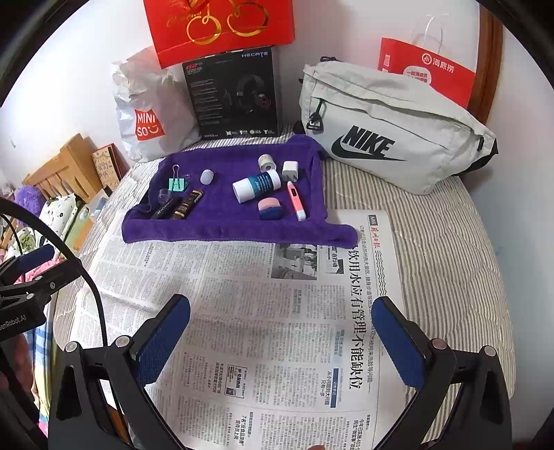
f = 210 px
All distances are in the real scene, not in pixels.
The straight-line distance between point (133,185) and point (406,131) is 0.61 m.
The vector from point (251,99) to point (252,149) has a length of 0.13 m.
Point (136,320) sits 0.24 m from the camera.
